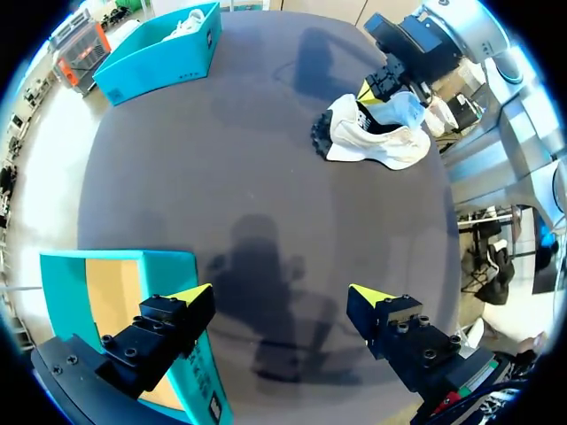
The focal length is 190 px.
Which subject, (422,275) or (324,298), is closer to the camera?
(324,298)

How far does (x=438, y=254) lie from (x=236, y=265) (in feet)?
1.480

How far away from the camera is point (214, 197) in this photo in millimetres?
288

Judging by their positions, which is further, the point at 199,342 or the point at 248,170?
the point at 248,170

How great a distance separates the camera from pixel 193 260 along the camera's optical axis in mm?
259

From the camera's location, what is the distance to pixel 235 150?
30.7cm

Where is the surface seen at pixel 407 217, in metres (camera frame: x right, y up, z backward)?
(0.261, -0.002, -0.330)

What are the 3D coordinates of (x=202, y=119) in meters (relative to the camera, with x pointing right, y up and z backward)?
(-0.158, 0.194, -0.313)

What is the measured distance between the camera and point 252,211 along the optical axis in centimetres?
29.2

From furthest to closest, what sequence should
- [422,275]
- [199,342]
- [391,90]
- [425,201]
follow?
[425,201] → [422,275] → [199,342] → [391,90]

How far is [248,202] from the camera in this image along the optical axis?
29.4cm

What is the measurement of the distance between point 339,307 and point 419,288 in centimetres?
20.4

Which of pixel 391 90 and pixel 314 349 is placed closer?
pixel 391 90

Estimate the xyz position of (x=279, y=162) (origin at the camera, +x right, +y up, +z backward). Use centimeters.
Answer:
(-0.4, 9.3, -31.3)

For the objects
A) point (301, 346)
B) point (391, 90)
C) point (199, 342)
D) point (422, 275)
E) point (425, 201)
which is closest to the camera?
point (391, 90)

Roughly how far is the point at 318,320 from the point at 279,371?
0.122 metres

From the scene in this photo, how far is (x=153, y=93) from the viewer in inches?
12.37

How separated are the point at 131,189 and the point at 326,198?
36.5 centimetres

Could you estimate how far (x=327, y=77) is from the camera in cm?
38.0

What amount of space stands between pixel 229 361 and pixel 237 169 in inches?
13.04

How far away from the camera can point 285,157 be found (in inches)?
12.46

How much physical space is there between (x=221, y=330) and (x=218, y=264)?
0.112 metres

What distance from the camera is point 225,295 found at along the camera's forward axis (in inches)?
10.31
